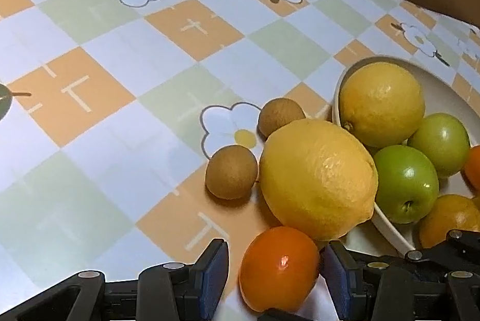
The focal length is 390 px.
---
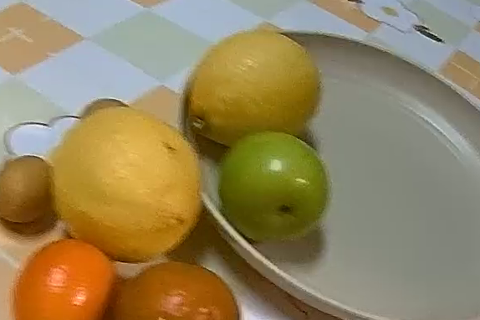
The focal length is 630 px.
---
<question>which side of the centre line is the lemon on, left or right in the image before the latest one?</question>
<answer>right</answer>
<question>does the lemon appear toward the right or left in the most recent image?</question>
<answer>left</answer>
